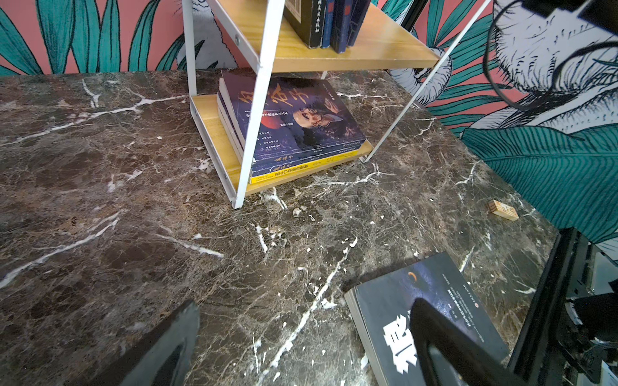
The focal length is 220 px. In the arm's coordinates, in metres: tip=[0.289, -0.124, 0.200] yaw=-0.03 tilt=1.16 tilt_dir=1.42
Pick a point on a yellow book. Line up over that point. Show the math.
Yellow book: pixel (301, 168)
Going straight down, the gripper lands at: (253, 349)
Error right in the picture ≈ 0.041 m
Error up in the picture ≈ 0.215 m
Picture right, in the arm's axes = (cos(yaw), sin(yaw)) = (cos(-0.03), sin(-0.03)) = (1.000, -0.030)
Picture up, in the arm's axes = (-sin(yaw), cos(yaw)) = (0.030, 1.000)
Move = error right · picture right + error up · picture up = 0.041 · (1.000, -0.030) + 0.215 · (0.030, 1.000) = (0.047, 0.214) m
Target = tip + move = (0.289, -0.124) + (0.047, 0.214) = (0.336, 0.090) m
Distance to move = √(0.047² + 0.214²) = 0.219 m
Lined up before moving (within 0.02 m)? 0.219 ≥ 0.02, so no
